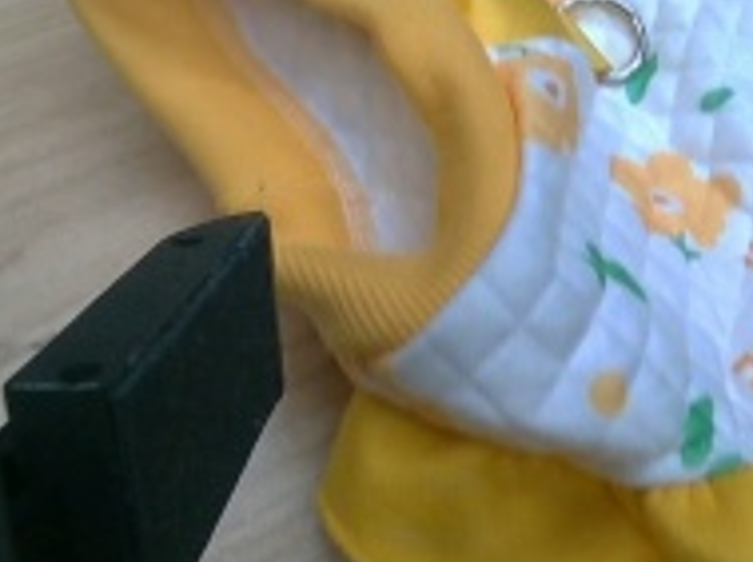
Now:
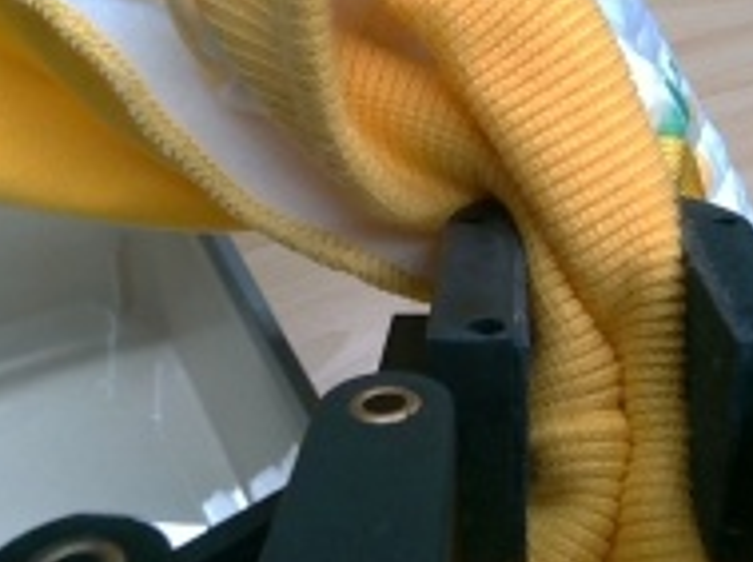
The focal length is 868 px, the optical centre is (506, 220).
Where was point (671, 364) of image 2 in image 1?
moved
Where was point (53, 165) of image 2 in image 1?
out of view
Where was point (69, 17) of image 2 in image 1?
out of view
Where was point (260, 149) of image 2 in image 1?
out of view
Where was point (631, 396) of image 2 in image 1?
moved
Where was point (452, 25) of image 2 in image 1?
out of view
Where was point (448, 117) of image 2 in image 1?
out of view
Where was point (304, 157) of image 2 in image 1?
out of view
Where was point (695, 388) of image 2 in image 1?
on the gripper
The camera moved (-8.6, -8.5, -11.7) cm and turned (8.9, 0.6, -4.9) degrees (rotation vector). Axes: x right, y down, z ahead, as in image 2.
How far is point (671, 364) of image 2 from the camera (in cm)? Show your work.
In image 1: it moved, so can't triangulate
Depth by eye ≈ 9.2 cm
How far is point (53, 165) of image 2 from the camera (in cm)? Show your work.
In image 1: out of view, so can't triangulate
Depth by eye ≈ 12.0 cm
